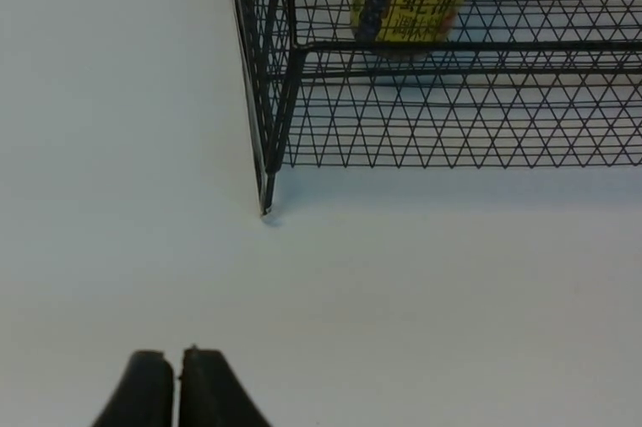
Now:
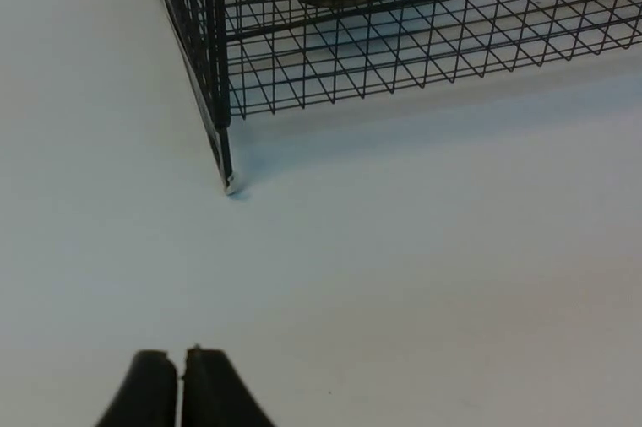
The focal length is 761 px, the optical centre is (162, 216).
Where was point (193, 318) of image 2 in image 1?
[217, 332]
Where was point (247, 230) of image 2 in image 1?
[273, 256]
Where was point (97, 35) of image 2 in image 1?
[165, 15]
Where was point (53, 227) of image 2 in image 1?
[107, 219]
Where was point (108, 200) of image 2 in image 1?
[157, 200]
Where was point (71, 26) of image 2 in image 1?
out of view
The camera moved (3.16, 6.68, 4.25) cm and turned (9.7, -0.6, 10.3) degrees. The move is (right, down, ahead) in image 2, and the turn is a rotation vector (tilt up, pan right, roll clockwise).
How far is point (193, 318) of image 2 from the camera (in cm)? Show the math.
Match in image 1: (217, 332)
Lens distortion: small
Corrected for the turn = (217, 332) rotated by (-9.7, 0.6, -10.3) degrees = (260, 455)
Parallax in y = 455 - 318 = 137 px
Pixels from centre = 455 - 216 = 239 px
Depth = (focal length × move down - pixels from centre × move ahead) / parallax = (761 × 6.68 - 239 × 4.25) / 137 = (5083.48 - 1015.75) / 137 = 4067.73 / 137 = 29.7 cm
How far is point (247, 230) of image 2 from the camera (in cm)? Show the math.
Match in image 1: (273, 256)
Lens distortion: small
Corrected for the turn = (273, 256) rotated by (-9.7, 0.6, -10.3) degrees = (301, 365)
Parallax in y = 365 - 230 = 135 px
Pixels from centre = 365 - 216 = 149 px
Depth = (focal length × move down - pixels from centre × move ahead) / parallax = (761 × 6.68 - 149 × 4.25) / 135 = (5083.48 - 633.25) / 135 = 4450.23 / 135 = 33.0 cm
